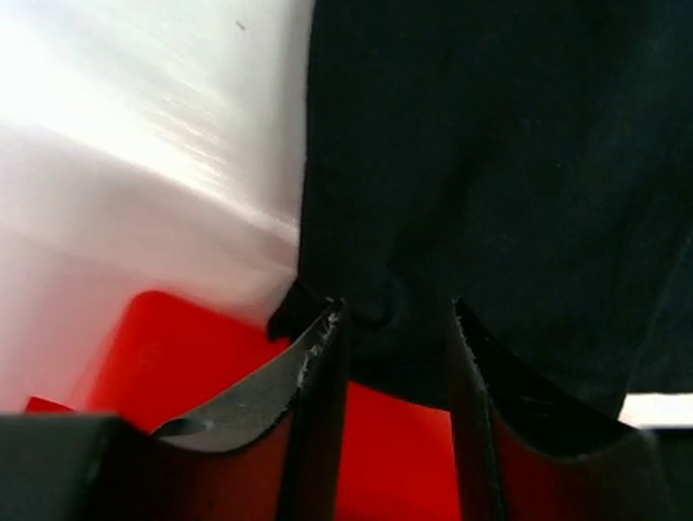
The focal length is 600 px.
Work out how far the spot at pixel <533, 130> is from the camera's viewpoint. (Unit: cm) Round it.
Estimated at 16 cm.
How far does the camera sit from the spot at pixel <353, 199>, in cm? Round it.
Maybe 17 cm.
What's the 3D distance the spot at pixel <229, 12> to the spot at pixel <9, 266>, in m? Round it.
Somewhere around 0.10 m.
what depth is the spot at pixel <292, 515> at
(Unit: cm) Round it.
The depth is 8 cm.
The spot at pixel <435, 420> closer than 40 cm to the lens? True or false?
True
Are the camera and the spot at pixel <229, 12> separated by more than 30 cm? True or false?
False
